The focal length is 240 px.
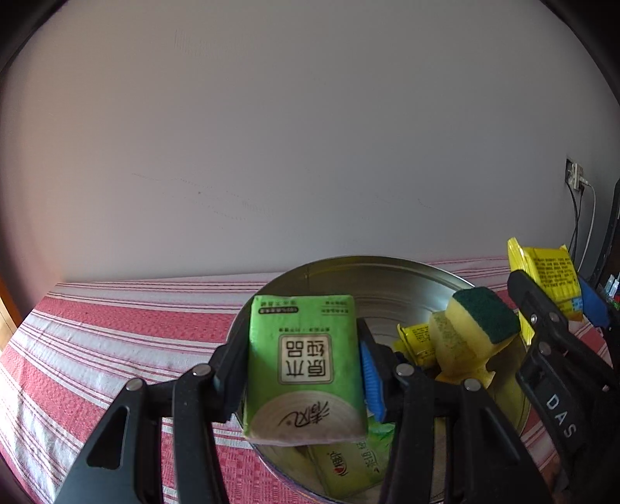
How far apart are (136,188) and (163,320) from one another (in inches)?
8.54

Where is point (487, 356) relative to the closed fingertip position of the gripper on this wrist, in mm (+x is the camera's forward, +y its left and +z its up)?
(5, -146, -38)

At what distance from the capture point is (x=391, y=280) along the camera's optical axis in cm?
28.1

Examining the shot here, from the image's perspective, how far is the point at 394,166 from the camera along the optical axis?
0.31 metres

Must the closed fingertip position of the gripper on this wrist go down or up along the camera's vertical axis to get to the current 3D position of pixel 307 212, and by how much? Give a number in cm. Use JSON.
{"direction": "up", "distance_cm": 11.3}

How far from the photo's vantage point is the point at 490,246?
0.40m

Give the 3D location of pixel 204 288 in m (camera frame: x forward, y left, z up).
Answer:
(0.352, 0.157, -0.036)

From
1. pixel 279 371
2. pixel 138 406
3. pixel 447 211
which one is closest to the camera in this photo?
pixel 138 406

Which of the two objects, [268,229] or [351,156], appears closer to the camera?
[351,156]

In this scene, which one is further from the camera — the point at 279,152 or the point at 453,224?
the point at 453,224

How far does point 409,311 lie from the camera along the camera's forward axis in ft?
0.91

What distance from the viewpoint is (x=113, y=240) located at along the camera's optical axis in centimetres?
34.0

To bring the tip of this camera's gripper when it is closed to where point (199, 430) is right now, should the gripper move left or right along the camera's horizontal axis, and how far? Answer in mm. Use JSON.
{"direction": "left", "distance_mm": 29}

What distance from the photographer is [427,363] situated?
0.17 m

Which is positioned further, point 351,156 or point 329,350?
point 351,156

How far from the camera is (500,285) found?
1.067 ft

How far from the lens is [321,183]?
1.065 ft

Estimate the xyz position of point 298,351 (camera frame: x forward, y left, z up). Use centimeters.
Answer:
(9.3, 0.2, -3.5)

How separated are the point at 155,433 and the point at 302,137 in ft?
1.10

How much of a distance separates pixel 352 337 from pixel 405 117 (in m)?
0.33

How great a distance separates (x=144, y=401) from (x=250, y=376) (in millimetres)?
45

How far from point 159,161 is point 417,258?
0.47 meters

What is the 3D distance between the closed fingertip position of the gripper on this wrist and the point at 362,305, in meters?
0.18

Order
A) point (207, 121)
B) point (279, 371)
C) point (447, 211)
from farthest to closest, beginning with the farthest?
point (447, 211)
point (207, 121)
point (279, 371)

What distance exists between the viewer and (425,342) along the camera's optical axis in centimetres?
18.9

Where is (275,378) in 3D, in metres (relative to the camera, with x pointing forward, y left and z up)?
(0.087, 0.011, -0.045)

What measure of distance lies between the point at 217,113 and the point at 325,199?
20.1 centimetres
